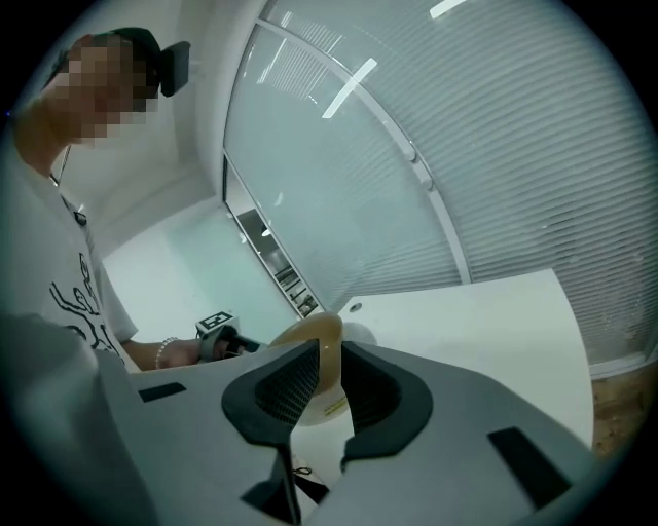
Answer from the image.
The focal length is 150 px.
In this image, the depth of the spot at pixel [228, 279] is roughly 1.7 m.
Going straight from the spot at pixel [192, 258] to the spot at pixel [336, 238] covers 1.8 m.
The depth of the spot at pixel [352, 187] is 0.6 m.
The actual distance between the spot at pixel [458, 343] and the spot at pixel [256, 239] is close to 2.2 m.
From the lens, the spot at pixel [251, 335] is about 1.7 m away.
Seen from the camera, of the spot at pixel [336, 238] and the spot at pixel [458, 343] the further one is the spot at pixel [336, 238].
Seen from the camera, the spot at pixel [256, 239] lies at a depth of 2.0 m.
Seen from the camera, the spot at pixel [192, 258] lies at a depth of 1.5 m.
